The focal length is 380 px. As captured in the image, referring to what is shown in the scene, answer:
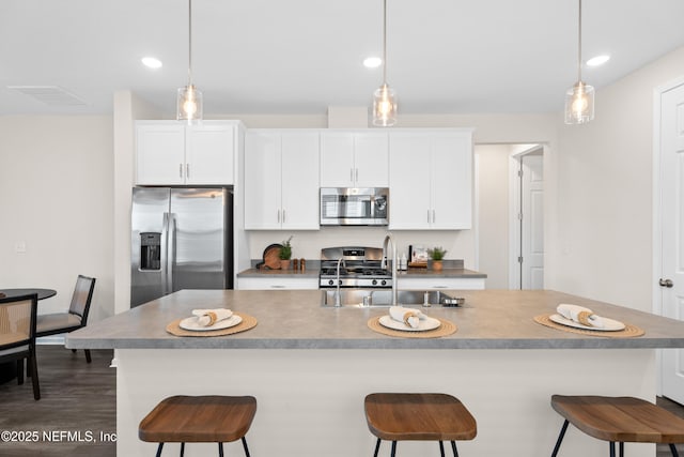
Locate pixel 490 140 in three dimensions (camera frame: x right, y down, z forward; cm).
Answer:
(173, -102, 443)

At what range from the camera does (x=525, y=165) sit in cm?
537

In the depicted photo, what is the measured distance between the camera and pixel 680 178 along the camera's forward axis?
286cm

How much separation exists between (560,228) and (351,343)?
3773 millimetres

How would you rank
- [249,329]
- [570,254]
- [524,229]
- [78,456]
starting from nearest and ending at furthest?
[249,329] < [78,456] < [570,254] < [524,229]

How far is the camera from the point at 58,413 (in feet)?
9.09

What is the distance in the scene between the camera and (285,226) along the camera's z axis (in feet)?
13.4

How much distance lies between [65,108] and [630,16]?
17.2 feet

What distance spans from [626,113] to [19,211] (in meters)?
6.48

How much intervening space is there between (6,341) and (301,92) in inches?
125

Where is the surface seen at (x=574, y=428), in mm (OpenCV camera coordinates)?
(1042, 896, 1704)

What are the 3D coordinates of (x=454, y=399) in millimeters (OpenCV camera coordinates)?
(449, 681, 1514)

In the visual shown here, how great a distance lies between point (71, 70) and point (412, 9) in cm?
289

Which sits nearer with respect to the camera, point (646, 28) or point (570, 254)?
point (646, 28)

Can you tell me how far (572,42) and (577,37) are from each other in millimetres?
75

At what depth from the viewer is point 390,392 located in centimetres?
171

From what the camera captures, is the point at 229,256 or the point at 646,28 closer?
the point at 646,28

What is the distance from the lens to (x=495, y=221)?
554cm

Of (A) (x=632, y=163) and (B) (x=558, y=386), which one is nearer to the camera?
(B) (x=558, y=386)

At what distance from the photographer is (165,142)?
379 centimetres

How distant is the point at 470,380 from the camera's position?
170 cm

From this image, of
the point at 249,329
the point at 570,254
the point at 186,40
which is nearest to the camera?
the point at 249,329

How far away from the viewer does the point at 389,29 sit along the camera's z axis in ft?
8.53
